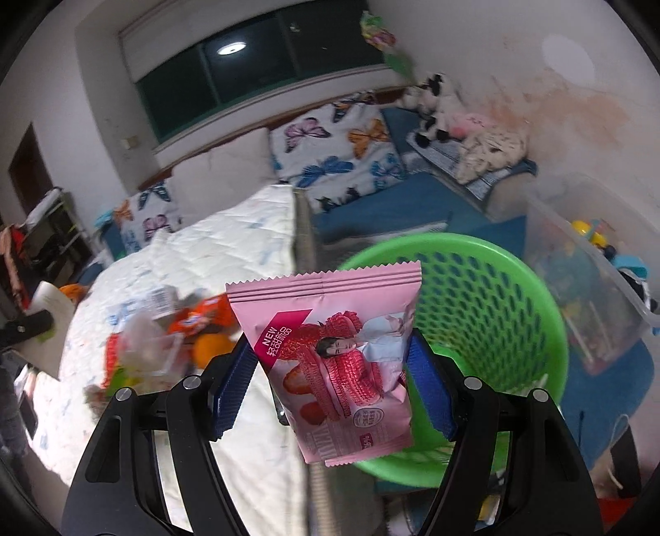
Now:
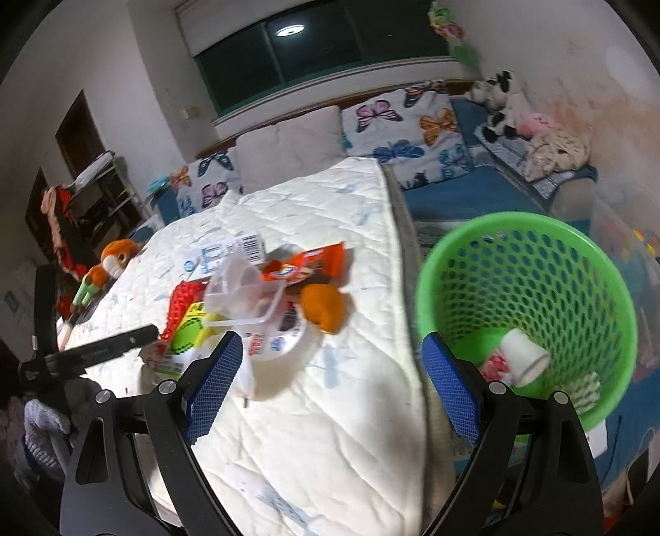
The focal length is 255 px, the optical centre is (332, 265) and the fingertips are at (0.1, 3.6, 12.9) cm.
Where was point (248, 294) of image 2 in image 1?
[152, 349]
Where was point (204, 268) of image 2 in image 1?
[124, 321]
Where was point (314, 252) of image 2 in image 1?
[212, 300]
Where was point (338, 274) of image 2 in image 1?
[230, 322]
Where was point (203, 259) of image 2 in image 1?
[124, 313]
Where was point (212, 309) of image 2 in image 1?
[128, 363]
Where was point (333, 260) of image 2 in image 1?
[225, 309]
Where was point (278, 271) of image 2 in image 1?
[186, 320]
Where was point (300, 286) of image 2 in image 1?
[196, 337]
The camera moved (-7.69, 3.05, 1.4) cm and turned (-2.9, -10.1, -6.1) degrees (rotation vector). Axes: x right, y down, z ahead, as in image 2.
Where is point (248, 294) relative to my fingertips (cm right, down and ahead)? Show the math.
Same point in image 1: (152, 349)
Lens distortion: too large to triangulate
Estimated depth ≈ 21.1 cm
Right of the camera ≈ -7.3 cm
Down from the camera ≈ 2.5 cm
From the fingertips = (right, down, depth) - fingertips = (-7.3, 2.5, 21.1) - (0.1, 3.6, 12.9) = (-7.4, -1.1, 8.2) cm
Between the fingers? no
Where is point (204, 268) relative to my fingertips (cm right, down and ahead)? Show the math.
Same point in image 1: (124, 321)
Lens distortion: too large to triangulate
Estimated depth ≈ 28.7 cm
Right of the camera ≈ -15.8 cm
Down from the camera ≈ 0.3 cm
From the fingertips = (right, down, depth) - fingertips = (-15.8, 0.3, 28.7) - (0.1, 3.6, 12.9) = (-15.9, -3.3, 15.8) cm
Between the fingers? no
